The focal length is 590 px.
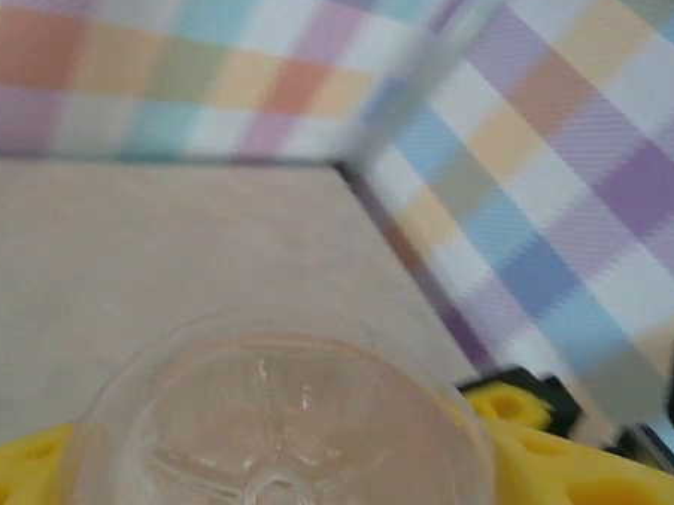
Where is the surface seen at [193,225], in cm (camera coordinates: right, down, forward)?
(-17.3, -3.2, 68.9)

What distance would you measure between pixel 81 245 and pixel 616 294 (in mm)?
638

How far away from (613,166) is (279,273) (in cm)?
43.4

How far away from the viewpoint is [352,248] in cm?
84.5

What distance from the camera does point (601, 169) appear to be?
2.505 ft

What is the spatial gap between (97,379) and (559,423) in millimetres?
406

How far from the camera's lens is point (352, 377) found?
0.298ft

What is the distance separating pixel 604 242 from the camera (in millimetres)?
768

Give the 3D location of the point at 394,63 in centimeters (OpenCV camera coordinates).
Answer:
(8.4, -28.1, 87.0)

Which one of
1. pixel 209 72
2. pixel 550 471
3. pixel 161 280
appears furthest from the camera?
pixel 209 72

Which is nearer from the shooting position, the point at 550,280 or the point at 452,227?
the point at 550,280

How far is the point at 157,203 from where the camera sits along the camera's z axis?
678 mm

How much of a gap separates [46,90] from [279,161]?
0.394 meters

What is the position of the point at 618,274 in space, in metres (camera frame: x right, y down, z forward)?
(0.347, 0.027, 0.761)

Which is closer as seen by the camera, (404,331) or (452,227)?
(404,331)

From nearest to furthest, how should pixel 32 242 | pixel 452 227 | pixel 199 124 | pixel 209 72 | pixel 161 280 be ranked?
pixel 32 242, pixel 161 280, pixel 209 72, pixel 199 124, pixel 452 227

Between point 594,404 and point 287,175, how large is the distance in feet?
1.697

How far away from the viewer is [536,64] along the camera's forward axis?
0.807 meters

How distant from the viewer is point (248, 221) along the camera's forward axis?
2.470 ft

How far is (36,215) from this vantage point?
57.0 cm

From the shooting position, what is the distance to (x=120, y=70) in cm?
61.2

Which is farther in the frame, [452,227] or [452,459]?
[452,227]

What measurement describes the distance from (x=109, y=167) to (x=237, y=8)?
238 mm
